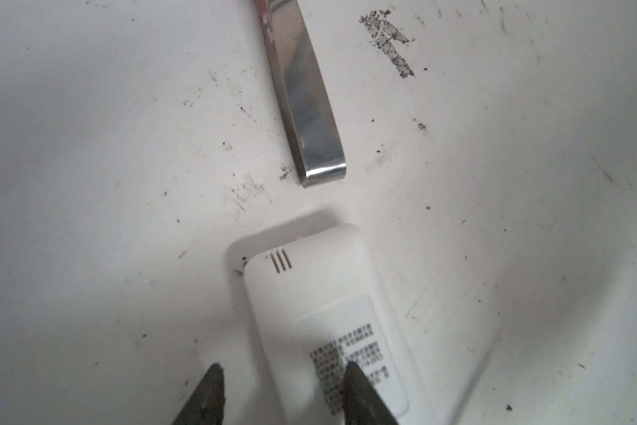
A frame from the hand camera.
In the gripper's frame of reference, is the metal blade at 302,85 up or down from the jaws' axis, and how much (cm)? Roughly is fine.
8 cm up.

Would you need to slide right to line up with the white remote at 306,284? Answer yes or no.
Yes.

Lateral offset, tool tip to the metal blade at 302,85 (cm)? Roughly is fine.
1 cm right.

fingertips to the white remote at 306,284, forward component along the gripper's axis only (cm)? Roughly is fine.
Approximately 2 cm.

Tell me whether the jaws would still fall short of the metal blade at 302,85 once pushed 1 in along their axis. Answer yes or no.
Yes.

